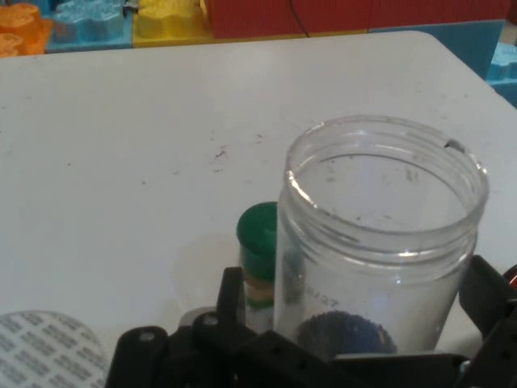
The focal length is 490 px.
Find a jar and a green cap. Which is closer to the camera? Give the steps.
Jar: at (354, 167), depth ≈ 18.0 cm
Green cap: at (257, 221), depth ≈ 24.1 cm
Comparison: 18.0 < 24.1
Closer: jar
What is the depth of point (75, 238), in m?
0.36
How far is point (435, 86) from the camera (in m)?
0.56
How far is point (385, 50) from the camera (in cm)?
63.6
